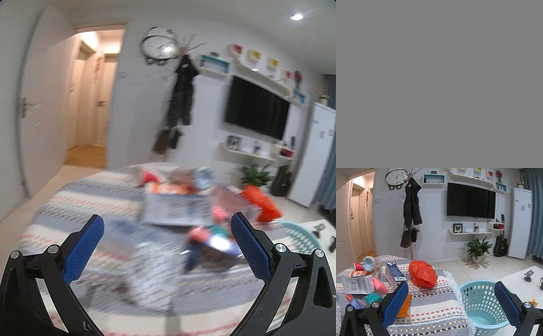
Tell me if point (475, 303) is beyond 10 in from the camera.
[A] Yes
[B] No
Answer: A
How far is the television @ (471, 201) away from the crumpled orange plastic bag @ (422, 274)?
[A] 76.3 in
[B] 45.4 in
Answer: A
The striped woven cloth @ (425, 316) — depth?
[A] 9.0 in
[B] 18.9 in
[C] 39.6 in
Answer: A
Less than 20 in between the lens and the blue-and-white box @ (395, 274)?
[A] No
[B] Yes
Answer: B
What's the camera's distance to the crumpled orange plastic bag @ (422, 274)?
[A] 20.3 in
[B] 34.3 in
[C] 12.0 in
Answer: C
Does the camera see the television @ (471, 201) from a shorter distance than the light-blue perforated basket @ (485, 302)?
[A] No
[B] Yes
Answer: A
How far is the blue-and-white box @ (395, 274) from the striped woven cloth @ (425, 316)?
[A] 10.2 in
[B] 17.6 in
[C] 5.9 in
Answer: C
